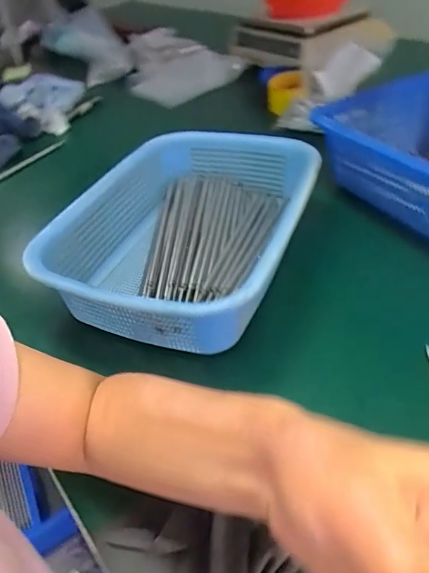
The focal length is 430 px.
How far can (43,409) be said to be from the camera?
0.267 meters

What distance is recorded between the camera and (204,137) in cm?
58.0

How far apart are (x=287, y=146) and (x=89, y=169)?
1.871 feet

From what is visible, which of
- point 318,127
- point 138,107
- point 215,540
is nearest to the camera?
point 215,540

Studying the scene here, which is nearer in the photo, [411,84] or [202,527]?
[202,527]

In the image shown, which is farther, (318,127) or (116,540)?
(318,127)

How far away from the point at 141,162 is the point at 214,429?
17.79 inches

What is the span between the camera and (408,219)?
53.9 centimetres

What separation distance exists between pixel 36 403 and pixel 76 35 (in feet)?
2.932

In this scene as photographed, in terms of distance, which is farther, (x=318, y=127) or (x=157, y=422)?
(x=318, y=127)

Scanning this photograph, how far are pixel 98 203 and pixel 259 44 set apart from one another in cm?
57.5

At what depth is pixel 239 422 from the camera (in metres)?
0.199

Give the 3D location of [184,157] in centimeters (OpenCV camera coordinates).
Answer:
(-4.1, -17.8, 59.4)

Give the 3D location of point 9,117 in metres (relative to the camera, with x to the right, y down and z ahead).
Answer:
(-0.372, -0.307, 0.780)

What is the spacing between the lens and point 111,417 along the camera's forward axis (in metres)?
0.274

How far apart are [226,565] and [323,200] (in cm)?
44.7

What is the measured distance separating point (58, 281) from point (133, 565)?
22.7 cm

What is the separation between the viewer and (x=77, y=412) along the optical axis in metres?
0.280

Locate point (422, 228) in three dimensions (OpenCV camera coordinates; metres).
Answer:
(0.248, -0.069, 0.514)

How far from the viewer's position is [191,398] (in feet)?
0.797

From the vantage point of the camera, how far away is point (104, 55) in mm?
886

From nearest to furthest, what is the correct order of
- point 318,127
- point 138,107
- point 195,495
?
1. point 195,495
2. point 318,127
3. point 138,107

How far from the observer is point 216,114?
32.67 inches
